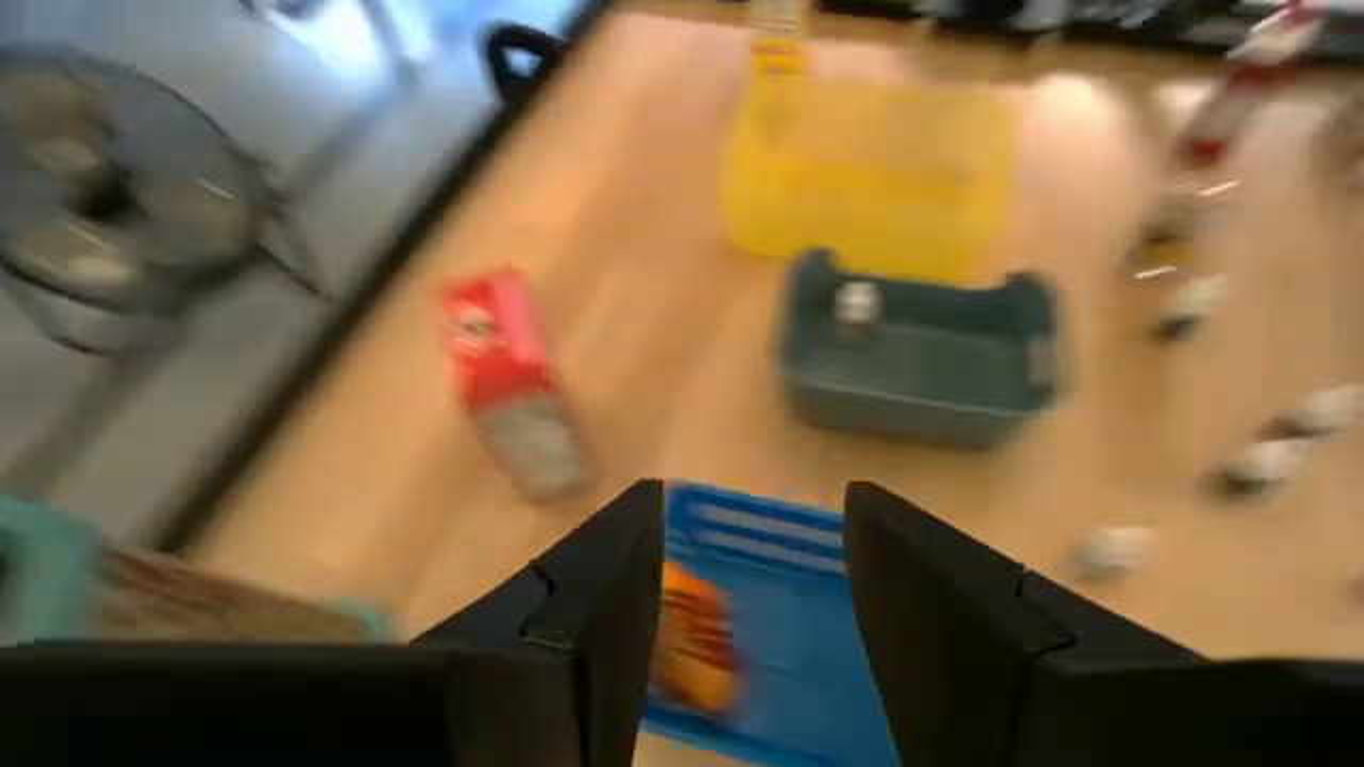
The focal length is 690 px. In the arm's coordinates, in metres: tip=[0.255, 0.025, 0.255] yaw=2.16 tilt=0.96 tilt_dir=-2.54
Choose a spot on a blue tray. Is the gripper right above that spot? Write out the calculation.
Blue tray: at (759, 544)
Where the gripper would land: (728, 740)
Error right in the picture ≈ 0.020 m
Error up in the picture ≈ 0.096 m
Picture right, in the arm's axes = (cos(yaw), sin(yaw)) = (cos(2.16), sin(2.16)) = (-0.556, 0.831)
Picture up, in the arm's axes = (-sin(yaw), cos(yaw)) = (-0.831, -0.556)
Move = error right × picture right + error up × picture up = 0.020 × (-0.556, 0.831) + 0.096 × (-0.831, -0.556) = (-0.091, -0.037) m
New position = tip + move = (0.255, 0.025) + (-0.091, -0.037) = (0.164, -0.012) m
Length of the move = √((-0.091)² + (-0.037)²) = 0.098 m
Lined up (within 0.02 m)? 0.098 ≥ 0.02, so no
